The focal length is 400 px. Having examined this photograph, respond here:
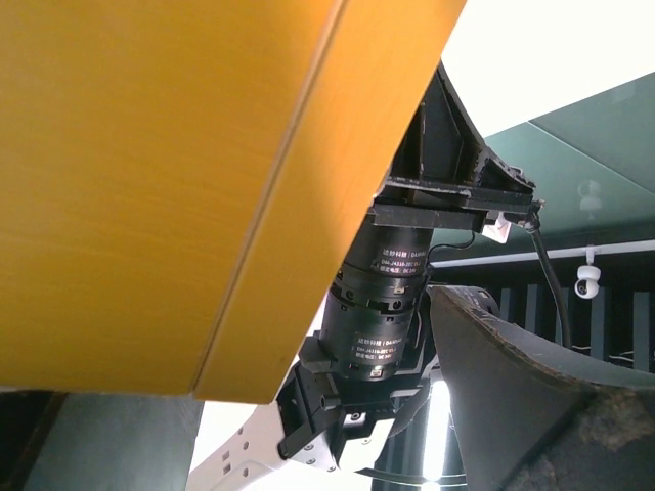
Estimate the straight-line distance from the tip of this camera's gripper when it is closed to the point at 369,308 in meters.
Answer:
0.098

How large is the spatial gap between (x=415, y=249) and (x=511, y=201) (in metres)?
0.058

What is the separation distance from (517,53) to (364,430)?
60.5 centimetres

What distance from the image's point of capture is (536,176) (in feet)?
3.851

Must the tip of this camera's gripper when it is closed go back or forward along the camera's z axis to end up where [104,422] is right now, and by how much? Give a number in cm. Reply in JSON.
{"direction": "back", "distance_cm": 7.8}

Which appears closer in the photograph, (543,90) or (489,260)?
(543,90)

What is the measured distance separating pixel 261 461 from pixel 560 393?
0.909 feet

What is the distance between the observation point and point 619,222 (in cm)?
142.0

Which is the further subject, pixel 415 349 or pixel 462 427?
pixel 415 349

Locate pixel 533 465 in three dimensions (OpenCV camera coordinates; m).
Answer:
(0.038, 0.042, 0.075)

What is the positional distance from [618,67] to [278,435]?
70.6 cm

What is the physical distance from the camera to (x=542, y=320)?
183.7 cm

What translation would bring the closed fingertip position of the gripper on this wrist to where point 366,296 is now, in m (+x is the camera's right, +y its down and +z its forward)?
(0.024, 0.011, 0.090)

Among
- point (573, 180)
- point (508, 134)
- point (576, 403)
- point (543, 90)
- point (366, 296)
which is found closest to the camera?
point (576, 403)

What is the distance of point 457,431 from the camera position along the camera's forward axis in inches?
4.59

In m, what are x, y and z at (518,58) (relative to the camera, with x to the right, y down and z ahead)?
(0.295, -0.295, 0.619)

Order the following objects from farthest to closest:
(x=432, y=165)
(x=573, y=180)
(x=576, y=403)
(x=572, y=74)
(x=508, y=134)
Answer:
(x=573, y=180) > (x=508, y=134) > (x=572, y=74) > (x=432, y=165) > (x=576, y=403)

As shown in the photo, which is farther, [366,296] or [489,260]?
[489,260]

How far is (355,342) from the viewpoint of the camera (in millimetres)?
252

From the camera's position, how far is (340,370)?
0.864ft

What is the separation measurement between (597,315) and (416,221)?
1.794 m

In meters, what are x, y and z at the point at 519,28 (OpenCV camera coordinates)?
(0.268, -0.310, 0.559)

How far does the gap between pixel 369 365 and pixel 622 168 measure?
112.7 centimetres

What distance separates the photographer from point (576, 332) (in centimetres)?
172.8

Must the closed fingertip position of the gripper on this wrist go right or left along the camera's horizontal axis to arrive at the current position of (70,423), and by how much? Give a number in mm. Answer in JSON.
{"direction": "left", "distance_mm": 39}

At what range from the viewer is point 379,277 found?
0.766 feet

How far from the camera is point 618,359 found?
158.2cm
